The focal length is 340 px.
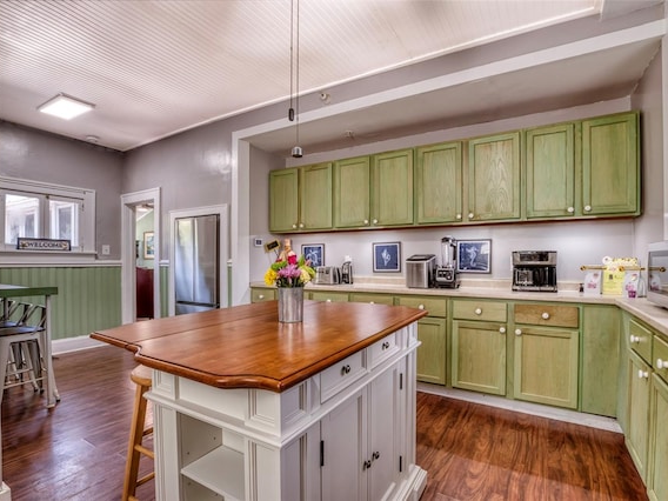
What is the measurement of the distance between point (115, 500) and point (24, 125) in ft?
15.9

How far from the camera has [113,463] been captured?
213 centimetres

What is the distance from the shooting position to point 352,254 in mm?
4177

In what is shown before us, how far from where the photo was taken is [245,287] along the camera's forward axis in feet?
13.5

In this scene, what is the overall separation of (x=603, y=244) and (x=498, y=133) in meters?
1.32

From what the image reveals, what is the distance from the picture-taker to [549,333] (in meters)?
2.52

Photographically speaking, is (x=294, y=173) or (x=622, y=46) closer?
(x=622, y=46)

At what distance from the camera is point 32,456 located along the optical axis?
224 cm

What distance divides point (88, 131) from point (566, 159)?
5575mm

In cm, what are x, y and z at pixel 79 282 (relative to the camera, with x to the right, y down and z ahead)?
(-354, 45, 494)

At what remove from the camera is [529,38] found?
2.41 m

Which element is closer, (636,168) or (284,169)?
(636,168)

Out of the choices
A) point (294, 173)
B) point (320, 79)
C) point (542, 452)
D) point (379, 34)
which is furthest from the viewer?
point (294, 173)

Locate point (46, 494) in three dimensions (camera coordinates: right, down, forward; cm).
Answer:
(-152, 129, 188)

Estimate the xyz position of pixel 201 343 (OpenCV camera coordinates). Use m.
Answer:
(-0.48, 0.34, 1.27)

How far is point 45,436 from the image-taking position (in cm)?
248

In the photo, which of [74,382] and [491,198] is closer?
[491,198]

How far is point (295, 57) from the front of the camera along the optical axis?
9.41 ft

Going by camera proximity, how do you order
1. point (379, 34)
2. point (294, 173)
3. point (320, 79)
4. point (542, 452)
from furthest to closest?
point (294, 173)
point (320, 79)
point (379, 34)
point (542, 452)

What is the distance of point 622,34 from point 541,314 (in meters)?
1.95

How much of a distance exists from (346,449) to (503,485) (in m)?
1.20

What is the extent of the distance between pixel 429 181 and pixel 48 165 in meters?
4.96

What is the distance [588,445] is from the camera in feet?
7.14
